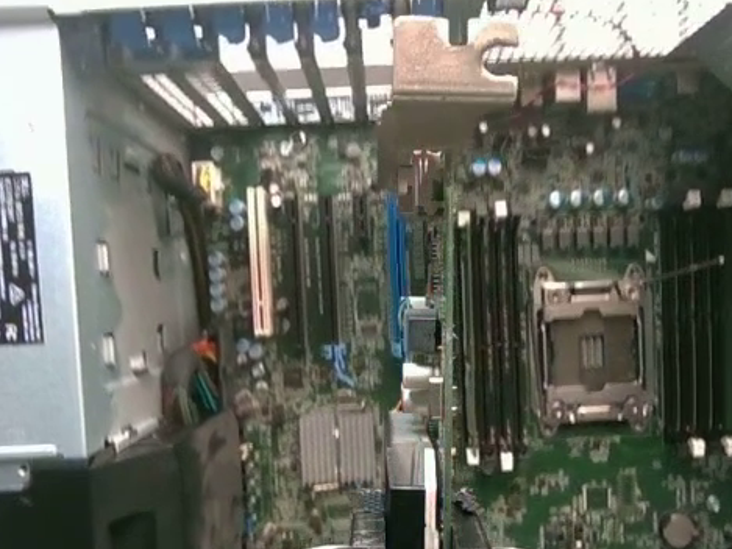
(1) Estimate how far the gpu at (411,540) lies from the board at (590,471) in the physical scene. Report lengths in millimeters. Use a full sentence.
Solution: The board at (590,471) and the gpu at (411,540) are 287 mm apart.
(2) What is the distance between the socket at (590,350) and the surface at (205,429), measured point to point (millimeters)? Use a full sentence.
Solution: Measured in 3D, the distance from the socket at (590,350) to the surface at (205,429) is 228 mm.
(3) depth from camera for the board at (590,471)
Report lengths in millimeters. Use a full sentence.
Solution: In this image, the depth of the board at (590,471) is roughly 365 mm.
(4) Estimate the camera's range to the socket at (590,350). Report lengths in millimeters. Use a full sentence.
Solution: The distance between the lens and the socket at (590,350) is 366 mm.
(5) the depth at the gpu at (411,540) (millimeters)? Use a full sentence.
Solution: The distance between the lens and the gpu at (411,540) is 118 mm.
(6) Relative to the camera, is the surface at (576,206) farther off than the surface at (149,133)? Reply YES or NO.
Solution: YES.
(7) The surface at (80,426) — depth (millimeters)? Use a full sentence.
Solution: From the viewpoint of this photo, the surface at (80,426) is 230 mm away.
